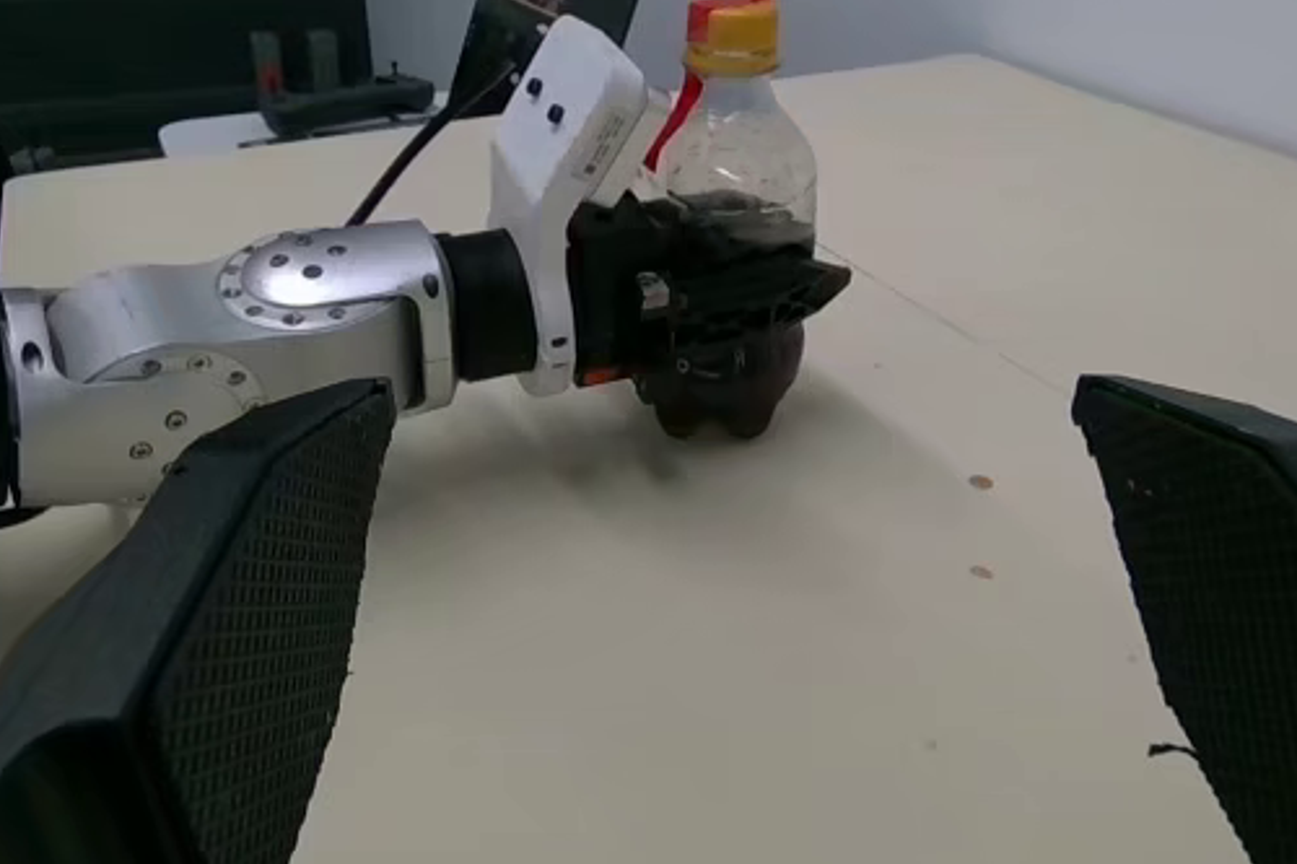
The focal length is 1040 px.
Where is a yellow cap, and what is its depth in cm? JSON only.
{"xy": [730, 27], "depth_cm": 35.9}
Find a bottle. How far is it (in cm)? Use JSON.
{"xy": [735, 167], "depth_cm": 37.0}
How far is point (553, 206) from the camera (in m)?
0.31
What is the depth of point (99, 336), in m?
0.27
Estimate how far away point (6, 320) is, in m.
0.26
